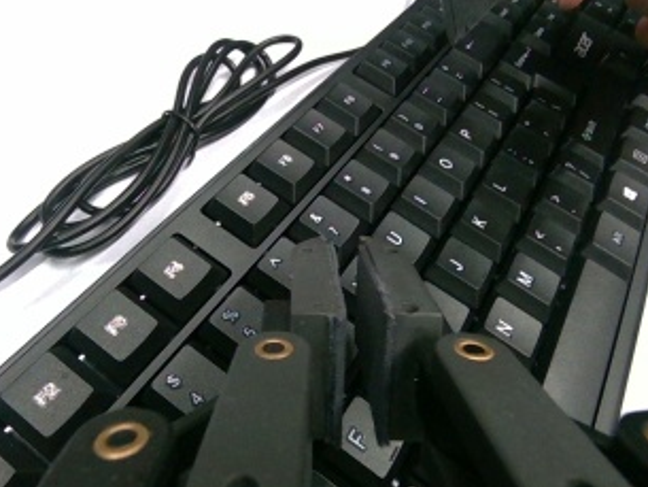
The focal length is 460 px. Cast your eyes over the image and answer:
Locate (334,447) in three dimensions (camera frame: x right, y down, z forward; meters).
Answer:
(0.002, 0.044, 0.100)

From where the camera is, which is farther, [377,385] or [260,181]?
[260,181]

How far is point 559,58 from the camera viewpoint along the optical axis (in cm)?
21.1

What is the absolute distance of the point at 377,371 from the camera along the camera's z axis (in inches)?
3.08

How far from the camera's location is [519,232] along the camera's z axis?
0.497ft

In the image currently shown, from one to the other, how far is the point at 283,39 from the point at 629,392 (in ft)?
0.584

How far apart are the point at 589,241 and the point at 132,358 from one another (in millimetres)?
141

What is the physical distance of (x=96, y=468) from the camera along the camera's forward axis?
0.048 m

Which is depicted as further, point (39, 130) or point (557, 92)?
point (557, 92)

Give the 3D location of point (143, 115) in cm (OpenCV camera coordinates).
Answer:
(-6.8, -4.8, 17.0)

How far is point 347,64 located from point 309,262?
116mm

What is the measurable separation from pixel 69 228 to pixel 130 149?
1.30 inches

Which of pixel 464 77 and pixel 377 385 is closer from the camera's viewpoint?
pixel 377 385

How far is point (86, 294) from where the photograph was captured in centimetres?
10.8

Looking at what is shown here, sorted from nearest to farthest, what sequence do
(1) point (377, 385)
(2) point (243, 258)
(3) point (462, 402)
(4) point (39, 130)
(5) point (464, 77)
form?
(3) point (462, 402) < (1) point (377, 385) < (2) point (243, 258) < (4) point (39, 130) < (5) point (464, 77)

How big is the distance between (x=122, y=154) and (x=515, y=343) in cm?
13.0

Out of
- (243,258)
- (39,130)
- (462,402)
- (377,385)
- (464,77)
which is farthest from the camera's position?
(464,77)

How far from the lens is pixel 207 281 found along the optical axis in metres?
0.115

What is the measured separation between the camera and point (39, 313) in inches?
4.82

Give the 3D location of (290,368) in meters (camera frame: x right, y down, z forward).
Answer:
(-0.005, 0.017, 0.062)

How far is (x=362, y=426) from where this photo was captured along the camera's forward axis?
4.08 inches

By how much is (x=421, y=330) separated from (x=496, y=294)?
0.069 meters

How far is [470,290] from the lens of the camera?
0.130 metres
